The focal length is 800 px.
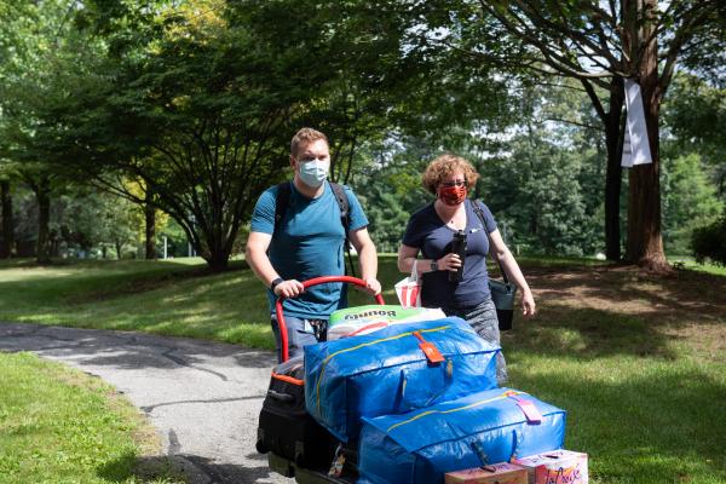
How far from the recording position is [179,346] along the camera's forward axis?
10.9 meters

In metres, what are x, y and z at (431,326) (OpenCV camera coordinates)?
(0.29, 0.35, 3.35)

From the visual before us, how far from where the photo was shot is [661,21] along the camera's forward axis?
11258 mm

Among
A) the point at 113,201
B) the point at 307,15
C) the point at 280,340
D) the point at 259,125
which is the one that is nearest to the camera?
the point at 280,340

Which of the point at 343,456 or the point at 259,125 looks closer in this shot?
the point at 343,456

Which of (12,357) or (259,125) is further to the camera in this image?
(259,125)

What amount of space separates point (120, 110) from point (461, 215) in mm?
16635

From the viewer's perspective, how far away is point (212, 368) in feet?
29.1

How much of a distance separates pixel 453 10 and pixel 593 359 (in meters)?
6.34

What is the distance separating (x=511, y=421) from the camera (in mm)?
2971

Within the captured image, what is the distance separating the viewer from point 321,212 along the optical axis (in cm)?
420

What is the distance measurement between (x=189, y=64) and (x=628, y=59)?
1028 centimetres

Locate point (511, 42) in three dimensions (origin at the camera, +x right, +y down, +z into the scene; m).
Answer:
(2.68, -3.60, 14.41)

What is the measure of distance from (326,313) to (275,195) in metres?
0.67

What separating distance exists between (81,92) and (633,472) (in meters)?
18.3

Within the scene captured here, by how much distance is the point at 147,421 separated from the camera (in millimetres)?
6230

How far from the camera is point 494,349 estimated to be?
131 inches

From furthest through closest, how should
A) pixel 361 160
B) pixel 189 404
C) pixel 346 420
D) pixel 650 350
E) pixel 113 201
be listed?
1. pixel 113 201
2. pixel 361 160
3. pixel 650 350
4. pixel 189 404
5. pixel 346 420

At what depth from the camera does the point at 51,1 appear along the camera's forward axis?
109 ft

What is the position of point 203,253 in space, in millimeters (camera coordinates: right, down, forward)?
(-4752, 343, 23797)

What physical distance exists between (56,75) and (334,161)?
8.34 m

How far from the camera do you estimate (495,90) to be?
16.1 m
